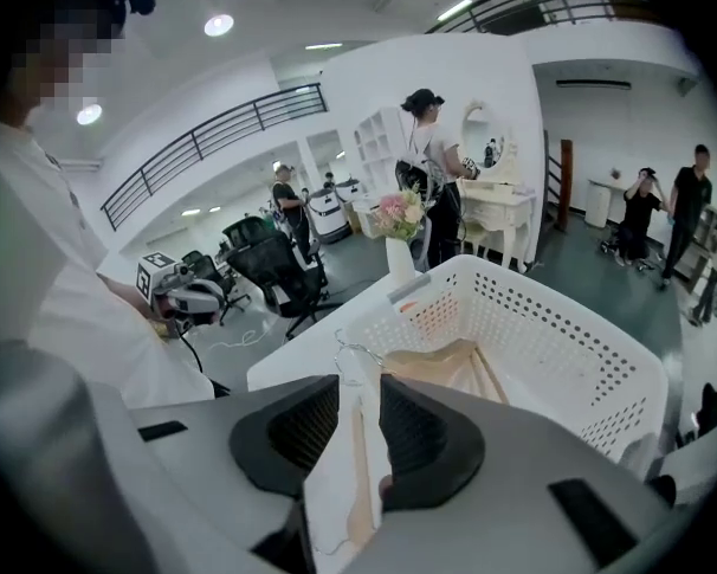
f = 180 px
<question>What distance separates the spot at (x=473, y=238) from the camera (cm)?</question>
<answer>Its depth is about 151.1 cm.</answer>
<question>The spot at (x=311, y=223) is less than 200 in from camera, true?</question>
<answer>yes</answer>
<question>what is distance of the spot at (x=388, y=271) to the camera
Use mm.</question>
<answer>Looks like 2162 mm.</answer>
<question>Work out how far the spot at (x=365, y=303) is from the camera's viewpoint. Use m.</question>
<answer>0.612 m or so.</answer>
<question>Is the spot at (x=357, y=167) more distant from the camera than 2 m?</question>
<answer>yes</answer>
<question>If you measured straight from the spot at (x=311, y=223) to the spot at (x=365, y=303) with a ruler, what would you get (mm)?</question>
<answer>About 3552 mm, straight-line.</answer>
